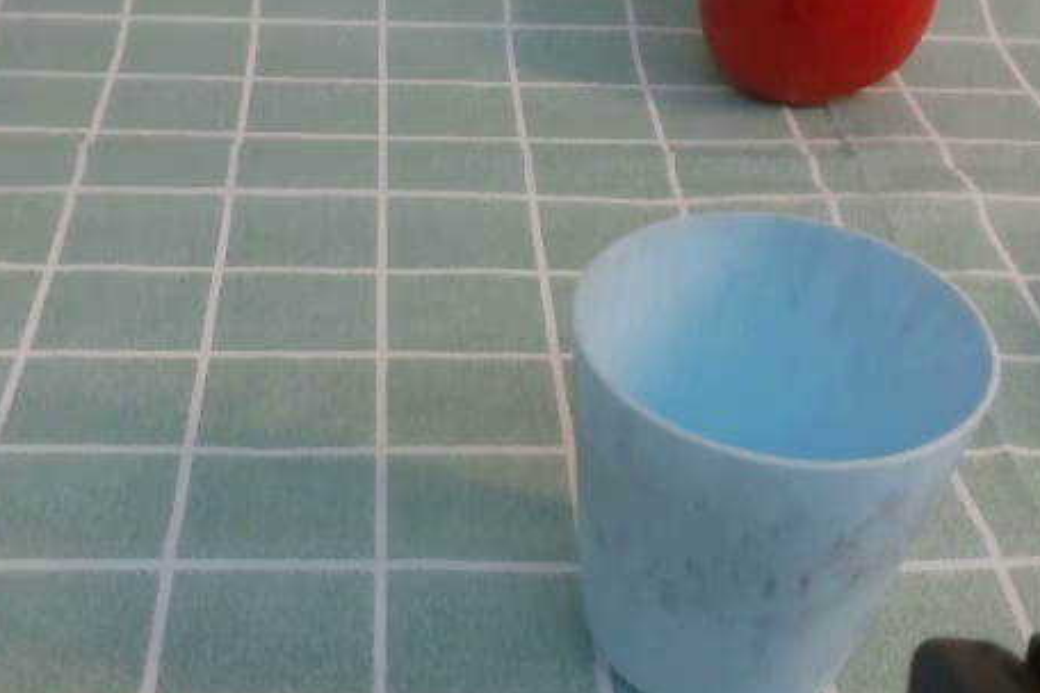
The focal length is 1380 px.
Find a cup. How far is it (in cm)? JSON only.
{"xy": [767, 488], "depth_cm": 24.1}
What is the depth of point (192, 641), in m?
0.305
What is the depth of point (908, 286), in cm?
28.7
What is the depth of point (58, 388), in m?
0.371
